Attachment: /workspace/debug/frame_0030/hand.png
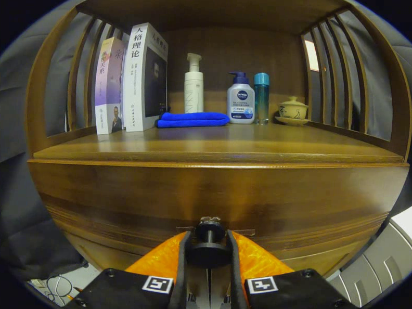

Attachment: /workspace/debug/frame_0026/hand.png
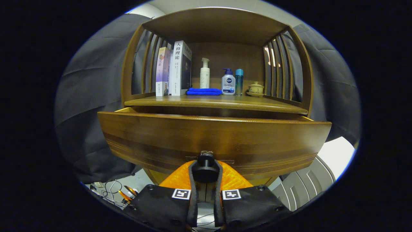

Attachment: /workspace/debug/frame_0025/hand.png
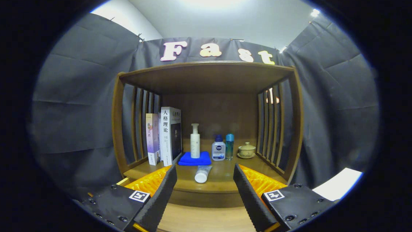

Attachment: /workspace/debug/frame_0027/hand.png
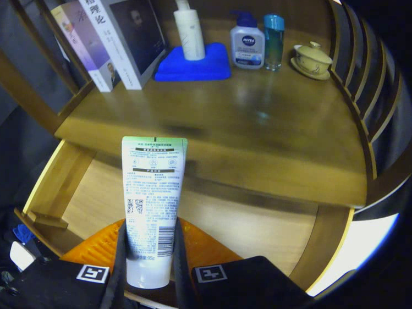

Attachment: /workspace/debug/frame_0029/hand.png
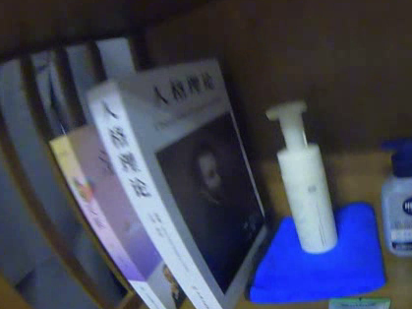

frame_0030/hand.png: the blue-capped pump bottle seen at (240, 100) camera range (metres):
0.345
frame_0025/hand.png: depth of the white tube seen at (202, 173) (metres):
0.307
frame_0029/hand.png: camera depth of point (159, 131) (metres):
0.258
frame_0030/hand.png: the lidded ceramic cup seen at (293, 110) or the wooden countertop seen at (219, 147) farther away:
lidded ceramic cup
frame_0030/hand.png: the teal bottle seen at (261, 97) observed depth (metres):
0.355
